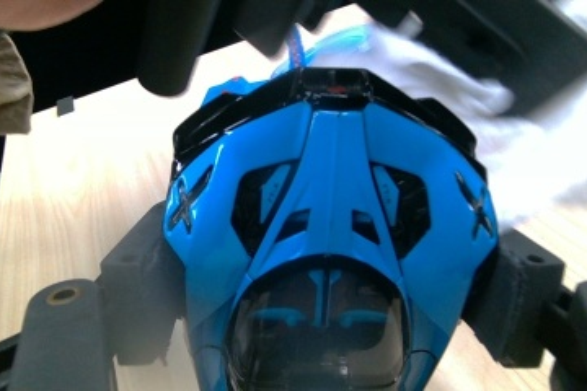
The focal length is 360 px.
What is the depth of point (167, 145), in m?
0.36
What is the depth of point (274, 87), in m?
0.06
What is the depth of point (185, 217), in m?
0.07
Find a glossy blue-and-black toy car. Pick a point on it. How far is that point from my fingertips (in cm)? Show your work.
Where the fingertips would meet: at (307, 222), depth ≈ 11.2 cm
Glossy blue-and-black toy car: at (326, 202), depth ≈ 6.4 cm
Ahead = object depth − fingertip depth = 6.4 − 11.2 = -4.8 cm
Right of the fingertips ≈ 0.0 cm
Down from the fingertips ≈ -0.7 cm
Straight-line distance = √(ahead² + right² + down²) = √((-4.8)² + 0.0² + (-0.7)²) = 4.9 cm
